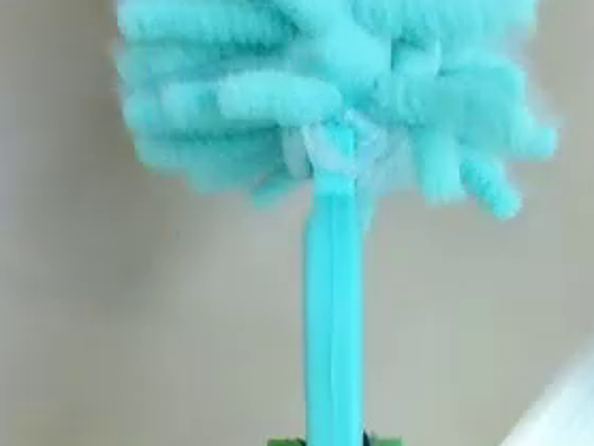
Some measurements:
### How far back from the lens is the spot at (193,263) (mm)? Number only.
347

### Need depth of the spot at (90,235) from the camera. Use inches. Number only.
13.0

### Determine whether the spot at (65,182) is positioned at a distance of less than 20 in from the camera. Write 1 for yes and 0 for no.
1

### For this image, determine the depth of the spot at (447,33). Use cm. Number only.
12.9

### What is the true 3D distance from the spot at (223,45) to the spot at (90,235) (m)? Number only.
0.220

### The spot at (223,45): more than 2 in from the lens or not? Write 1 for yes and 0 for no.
1

